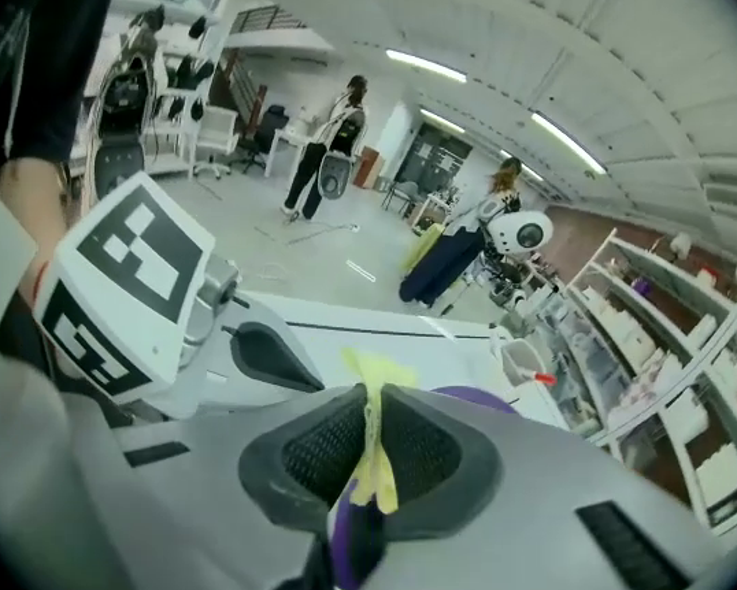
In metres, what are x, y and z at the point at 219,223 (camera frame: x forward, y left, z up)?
(1.608, 1.365, 0.637)

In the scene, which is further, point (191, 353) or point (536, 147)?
point (536, 147)

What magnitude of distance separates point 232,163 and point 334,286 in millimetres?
2997

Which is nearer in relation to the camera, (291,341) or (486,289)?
(291,341)

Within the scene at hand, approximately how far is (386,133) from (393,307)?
15.228 ft

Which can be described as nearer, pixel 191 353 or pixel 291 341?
pixel 191 353

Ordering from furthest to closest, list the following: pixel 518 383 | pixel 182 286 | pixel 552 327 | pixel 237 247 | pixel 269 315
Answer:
pixel 552 327, pixel 237 247, pixel 518 383, pixel 269 315, pixel 182 286

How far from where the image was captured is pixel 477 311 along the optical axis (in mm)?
2573

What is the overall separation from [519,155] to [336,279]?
527.9cm

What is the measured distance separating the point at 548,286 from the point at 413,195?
9.692 ft

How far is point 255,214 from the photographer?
1968 millimetres

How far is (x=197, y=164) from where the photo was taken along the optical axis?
78.59 inches

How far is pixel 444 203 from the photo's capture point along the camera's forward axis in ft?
11.593

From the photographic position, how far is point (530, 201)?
172.18 inches

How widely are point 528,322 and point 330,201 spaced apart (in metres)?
3.405

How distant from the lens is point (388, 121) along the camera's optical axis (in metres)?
3.882

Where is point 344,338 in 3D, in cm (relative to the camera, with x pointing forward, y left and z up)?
(32.3, 3.8, -6.9)

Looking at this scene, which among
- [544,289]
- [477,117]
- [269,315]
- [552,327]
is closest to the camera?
[269,315]

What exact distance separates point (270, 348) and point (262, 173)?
12.423ft

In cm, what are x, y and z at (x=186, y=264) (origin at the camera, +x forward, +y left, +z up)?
(9.5, 10.2, 1.6)

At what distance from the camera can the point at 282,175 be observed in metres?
3.165

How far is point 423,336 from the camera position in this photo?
1.327 ft

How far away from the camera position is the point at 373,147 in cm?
424.6
